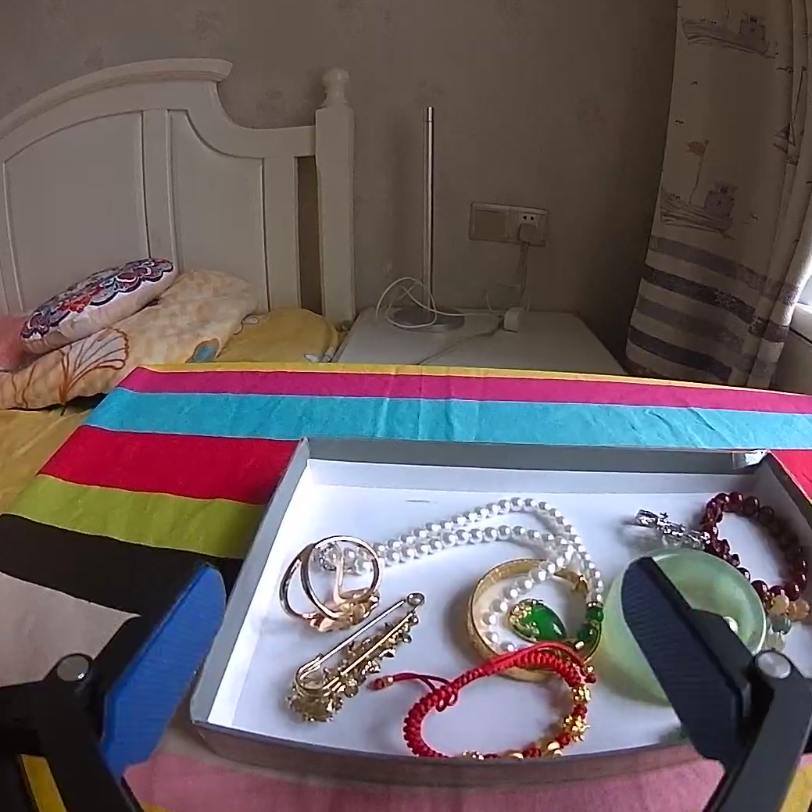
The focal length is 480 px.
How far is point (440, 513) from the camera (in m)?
0.251
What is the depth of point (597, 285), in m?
1.061
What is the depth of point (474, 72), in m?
0.822
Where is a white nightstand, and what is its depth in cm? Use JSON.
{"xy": [552, 341], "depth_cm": 91.8}
